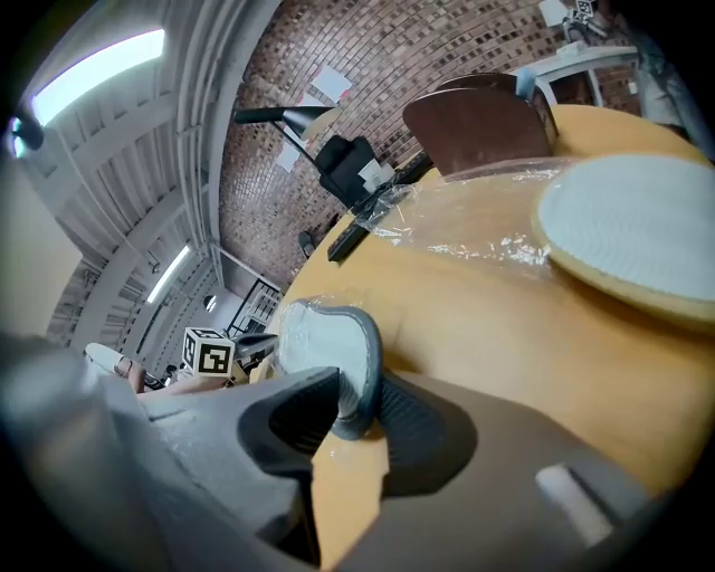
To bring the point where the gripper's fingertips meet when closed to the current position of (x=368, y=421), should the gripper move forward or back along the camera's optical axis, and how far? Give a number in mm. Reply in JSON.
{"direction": "back", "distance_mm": 19}

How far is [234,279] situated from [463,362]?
17.893ft

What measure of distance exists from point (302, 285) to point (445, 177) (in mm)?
479

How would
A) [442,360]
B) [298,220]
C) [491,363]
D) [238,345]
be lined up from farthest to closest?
[298,220] → [238,345] → [442,360] → [491,363]

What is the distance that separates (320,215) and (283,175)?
657 mm

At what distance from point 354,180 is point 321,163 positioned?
0.297 meters

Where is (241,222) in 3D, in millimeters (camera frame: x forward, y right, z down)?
(2598, -2134, -1134)

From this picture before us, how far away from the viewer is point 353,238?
0.333 m

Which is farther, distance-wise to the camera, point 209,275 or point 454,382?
point 209,275

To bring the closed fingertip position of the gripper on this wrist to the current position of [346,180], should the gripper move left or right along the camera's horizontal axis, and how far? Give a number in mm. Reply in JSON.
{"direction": "left", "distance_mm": 92}

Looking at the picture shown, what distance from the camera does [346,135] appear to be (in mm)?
1182

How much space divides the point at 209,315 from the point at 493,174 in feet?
17.971

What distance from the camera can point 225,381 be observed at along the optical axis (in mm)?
225

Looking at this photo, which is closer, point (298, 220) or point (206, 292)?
point (298, 220)

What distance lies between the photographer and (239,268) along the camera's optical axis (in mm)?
3852

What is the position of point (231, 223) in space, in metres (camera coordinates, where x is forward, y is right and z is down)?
(2.699, -2.467, -1.186)

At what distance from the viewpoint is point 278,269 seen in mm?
3666

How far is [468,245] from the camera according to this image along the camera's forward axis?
5.16 inches

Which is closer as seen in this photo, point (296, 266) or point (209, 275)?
point (296, 266)

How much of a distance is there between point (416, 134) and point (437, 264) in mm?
182

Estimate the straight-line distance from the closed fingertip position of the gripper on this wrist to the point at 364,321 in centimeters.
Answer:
3.1

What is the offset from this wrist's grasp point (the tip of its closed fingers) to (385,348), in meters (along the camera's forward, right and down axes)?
(0.034, 0.030, 0.002)

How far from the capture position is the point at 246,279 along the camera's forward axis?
13.394ft

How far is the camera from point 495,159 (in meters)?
0.128

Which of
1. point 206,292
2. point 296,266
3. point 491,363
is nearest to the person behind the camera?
point 491,363

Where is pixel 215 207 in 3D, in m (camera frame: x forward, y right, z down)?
(2.386, -2.670, -1.445)

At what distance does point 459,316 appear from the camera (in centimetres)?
10.6
